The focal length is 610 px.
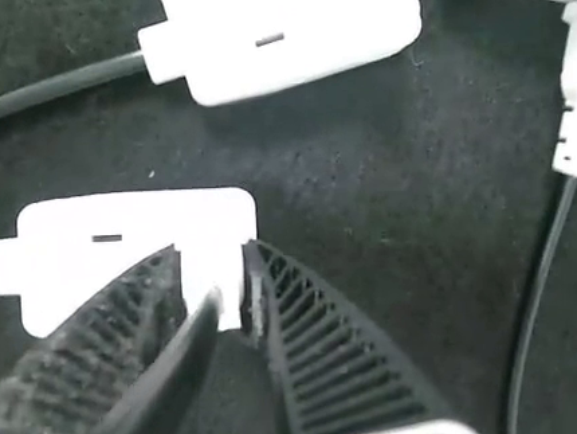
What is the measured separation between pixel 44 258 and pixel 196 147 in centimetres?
3.9

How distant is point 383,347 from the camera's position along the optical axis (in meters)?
0.099

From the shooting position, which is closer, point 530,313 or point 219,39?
point 219,39

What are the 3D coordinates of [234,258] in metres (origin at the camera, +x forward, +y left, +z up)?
(0.127, 0.011, -0.009)

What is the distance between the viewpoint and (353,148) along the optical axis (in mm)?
137

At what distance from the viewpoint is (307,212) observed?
13.9cm

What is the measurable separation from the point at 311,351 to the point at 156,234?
0.136 feet

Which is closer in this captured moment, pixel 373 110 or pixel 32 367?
pixel 32 367

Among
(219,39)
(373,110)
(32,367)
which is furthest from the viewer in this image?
(373,110)

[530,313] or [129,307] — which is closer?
[129,307]

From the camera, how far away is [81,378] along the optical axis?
92 mm

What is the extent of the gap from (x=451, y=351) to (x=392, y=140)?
0.052 meters

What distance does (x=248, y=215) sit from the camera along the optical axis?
4.96 inches

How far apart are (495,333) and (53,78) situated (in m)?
0.116

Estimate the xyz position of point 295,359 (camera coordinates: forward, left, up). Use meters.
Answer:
(0.099, -0.001, -0.023)

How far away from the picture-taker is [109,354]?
3.84 inches

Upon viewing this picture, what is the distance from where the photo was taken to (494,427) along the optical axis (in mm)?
152

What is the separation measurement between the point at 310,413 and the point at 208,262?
0.147 feet

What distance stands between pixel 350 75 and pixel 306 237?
0.037m

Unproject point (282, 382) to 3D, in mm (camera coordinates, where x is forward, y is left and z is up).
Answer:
(95, 1, -25)

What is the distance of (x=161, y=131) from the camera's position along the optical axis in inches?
5.19

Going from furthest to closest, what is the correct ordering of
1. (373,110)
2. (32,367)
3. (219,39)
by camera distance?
(373,110) → (219,39) → (32,367)

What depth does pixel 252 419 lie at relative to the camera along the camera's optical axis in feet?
0.477
